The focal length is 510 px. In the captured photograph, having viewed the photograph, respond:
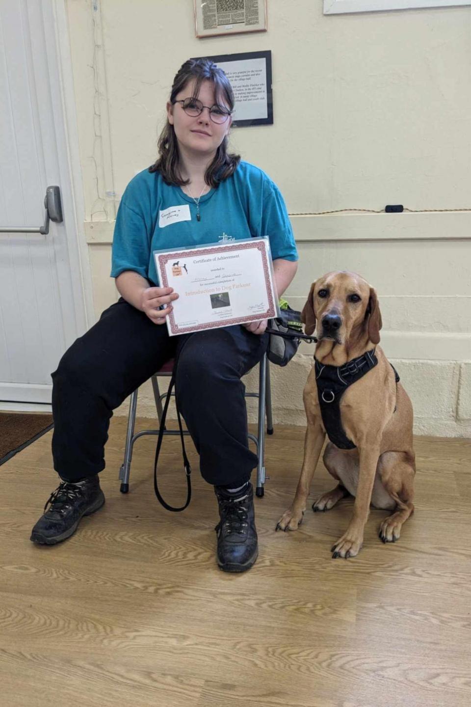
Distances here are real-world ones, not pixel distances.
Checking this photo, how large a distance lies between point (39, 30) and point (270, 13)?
1.18m

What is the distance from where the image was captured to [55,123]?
2.63 m

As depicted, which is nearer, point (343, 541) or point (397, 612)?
point (397, 612)

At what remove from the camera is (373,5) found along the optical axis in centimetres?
221

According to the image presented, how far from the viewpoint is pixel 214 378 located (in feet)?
5.17

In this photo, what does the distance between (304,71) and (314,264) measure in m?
0.88

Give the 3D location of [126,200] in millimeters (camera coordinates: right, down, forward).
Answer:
(-401, -561, 1860)

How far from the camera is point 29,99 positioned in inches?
105

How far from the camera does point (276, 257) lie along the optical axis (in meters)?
1.93

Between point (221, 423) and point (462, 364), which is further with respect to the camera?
point (462, 364)

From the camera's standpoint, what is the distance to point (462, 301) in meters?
2.45

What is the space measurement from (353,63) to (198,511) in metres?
2.07

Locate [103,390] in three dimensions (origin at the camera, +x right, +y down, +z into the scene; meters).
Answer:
(-0.44, 0.12, 1.69)

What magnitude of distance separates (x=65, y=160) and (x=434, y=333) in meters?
2.09

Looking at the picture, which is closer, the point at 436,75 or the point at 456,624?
the point at 456,624

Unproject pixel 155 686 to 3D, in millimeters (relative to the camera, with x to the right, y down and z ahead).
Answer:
(-194, 805, 1229)

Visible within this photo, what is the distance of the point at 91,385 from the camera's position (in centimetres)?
168

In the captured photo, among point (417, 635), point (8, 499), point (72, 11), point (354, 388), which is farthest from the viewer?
point (72, 11)

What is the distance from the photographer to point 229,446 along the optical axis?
1606mm

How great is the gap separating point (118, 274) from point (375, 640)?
56.0 inches

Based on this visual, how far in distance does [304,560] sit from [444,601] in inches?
16.9

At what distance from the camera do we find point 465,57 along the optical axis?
7.24ft

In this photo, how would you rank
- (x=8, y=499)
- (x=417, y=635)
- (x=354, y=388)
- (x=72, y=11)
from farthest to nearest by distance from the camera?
(x=72, y=11) → (x=8, y=499) → (x=354, y=388) → (x=417, y=635)
